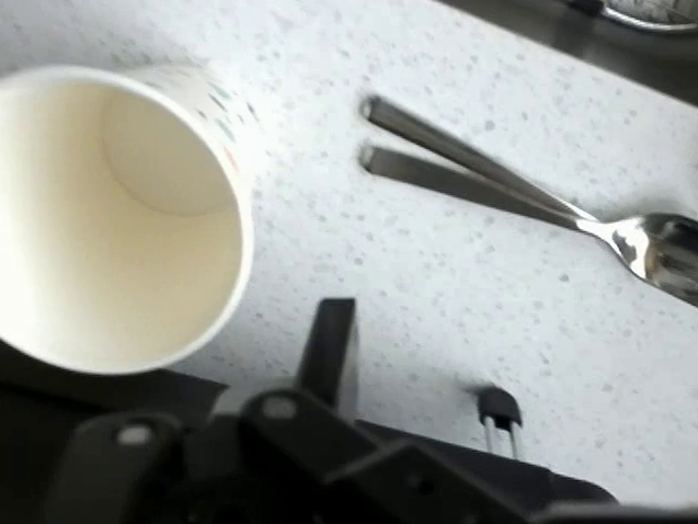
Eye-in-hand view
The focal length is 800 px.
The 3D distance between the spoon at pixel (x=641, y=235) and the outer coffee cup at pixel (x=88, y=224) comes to 21.6 cm.
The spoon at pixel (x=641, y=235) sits 32.3 cm from the camera.
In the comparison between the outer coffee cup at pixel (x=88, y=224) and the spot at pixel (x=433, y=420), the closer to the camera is the outer coffee cup at pixel (x=88, y=224).
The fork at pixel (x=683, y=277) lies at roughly 32.0 cm from the camera.
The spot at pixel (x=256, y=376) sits 37.2 cm from the camera.
